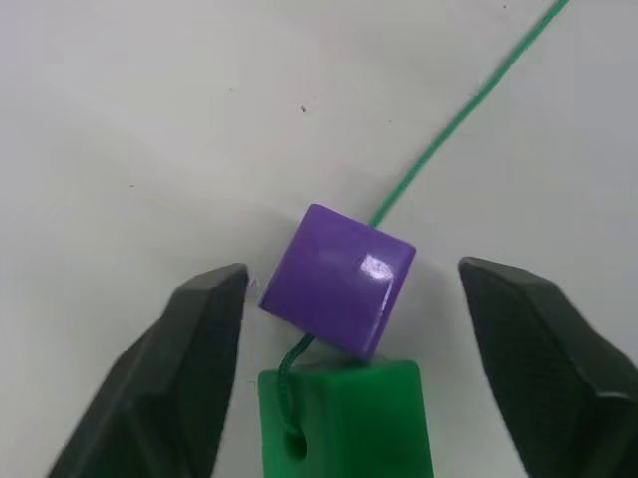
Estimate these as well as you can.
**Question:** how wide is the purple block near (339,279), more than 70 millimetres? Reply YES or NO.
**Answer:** NO

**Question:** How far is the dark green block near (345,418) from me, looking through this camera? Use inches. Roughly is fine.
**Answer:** 3 inches or so.

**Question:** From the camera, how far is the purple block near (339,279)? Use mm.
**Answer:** It's roughly 95 millimetres from the lens.

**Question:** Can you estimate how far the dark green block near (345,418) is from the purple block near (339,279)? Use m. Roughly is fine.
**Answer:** It's about 0.03 metres.

